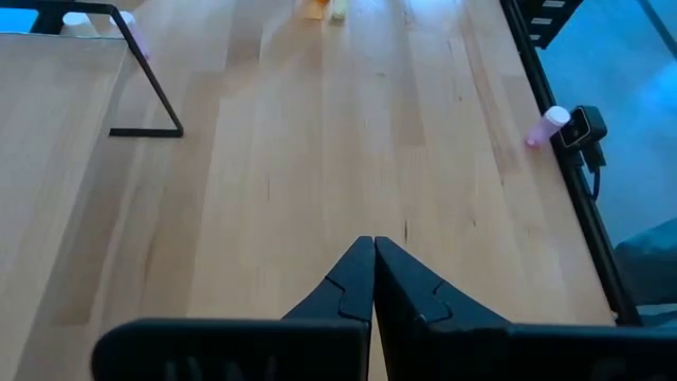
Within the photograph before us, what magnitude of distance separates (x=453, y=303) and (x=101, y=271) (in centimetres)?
40.9

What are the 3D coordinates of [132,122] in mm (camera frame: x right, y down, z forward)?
(-272, -93, 442)

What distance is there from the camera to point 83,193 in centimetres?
24.8

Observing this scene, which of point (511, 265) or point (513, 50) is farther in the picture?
point (513, 50)

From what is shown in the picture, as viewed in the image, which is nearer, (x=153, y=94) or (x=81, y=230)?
(x=81, y=230)

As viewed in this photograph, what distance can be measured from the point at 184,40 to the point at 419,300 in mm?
572

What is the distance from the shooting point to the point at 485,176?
0.457 metres

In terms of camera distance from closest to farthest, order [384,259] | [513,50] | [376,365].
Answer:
[384,259] → [376,365] → [513,50]

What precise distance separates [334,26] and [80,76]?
15.07 inches

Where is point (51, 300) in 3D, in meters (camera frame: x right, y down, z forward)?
(-0.187, 0.068, 0.218)

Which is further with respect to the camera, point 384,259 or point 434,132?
point 434,132

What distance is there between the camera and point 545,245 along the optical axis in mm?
421

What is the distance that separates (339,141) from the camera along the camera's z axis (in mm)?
458

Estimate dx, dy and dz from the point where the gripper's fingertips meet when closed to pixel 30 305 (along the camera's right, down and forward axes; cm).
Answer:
(-20.3, 5.0, 10.0)

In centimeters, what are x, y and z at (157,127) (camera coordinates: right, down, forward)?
(-24.0, -8.6, 44.3)

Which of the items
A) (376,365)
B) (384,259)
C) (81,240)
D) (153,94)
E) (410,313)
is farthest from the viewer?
(153,94)

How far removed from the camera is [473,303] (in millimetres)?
64

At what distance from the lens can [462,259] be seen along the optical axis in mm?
403

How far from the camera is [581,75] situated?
1713mm

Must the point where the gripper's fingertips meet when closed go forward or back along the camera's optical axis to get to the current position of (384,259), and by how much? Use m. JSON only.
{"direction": "back", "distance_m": 0.024}

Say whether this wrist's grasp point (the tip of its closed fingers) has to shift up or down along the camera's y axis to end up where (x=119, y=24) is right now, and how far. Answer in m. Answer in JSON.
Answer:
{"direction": "up", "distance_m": 0.163}

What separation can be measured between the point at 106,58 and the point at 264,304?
274mm

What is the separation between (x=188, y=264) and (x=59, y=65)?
217mm

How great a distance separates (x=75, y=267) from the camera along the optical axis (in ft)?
1.176

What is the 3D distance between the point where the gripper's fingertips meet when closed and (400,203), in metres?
0.323

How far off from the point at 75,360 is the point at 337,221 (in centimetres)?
29.2

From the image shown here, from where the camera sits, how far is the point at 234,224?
395mm
